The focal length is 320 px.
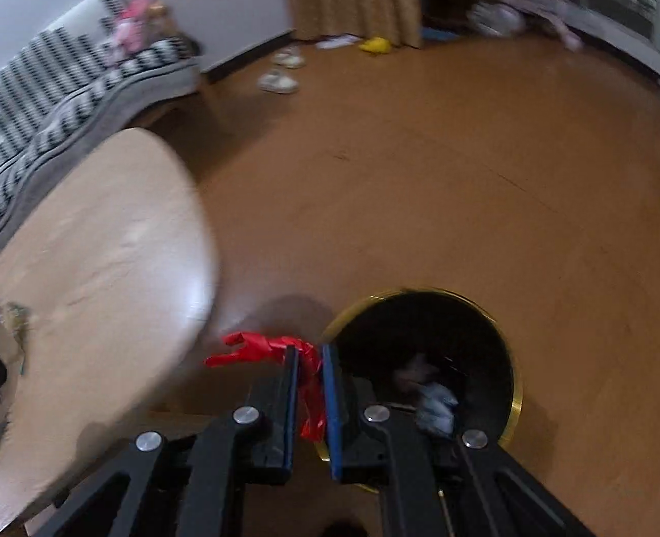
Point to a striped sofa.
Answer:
[53, 112]

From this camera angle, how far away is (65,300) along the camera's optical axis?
9.20 inches

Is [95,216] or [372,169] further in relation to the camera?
[372,169]

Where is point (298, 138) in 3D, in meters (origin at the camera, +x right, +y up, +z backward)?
(-0.103, 0.450, -1.023)

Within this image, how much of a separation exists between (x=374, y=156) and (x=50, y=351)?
2.951 ft

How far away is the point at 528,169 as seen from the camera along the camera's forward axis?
0.767 m

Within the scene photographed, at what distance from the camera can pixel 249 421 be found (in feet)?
0.236

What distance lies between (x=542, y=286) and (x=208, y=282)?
0.681 m

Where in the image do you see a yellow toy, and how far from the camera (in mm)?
(376, 46), 1332 mm

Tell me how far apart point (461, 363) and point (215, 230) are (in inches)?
28.71

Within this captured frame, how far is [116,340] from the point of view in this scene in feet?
0.634

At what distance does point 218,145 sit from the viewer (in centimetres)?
112.4

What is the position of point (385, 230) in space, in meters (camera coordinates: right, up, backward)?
(0.133, 0.091, -0.745)

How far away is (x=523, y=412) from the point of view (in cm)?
46.9

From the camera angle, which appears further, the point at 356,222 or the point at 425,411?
the point at 356,222

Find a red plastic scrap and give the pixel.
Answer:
(268, 345)

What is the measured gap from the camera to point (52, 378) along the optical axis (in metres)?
0.187

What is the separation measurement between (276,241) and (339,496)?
605 mm

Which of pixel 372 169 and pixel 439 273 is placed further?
pixel 372 169

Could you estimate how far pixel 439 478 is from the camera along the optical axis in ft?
0.212
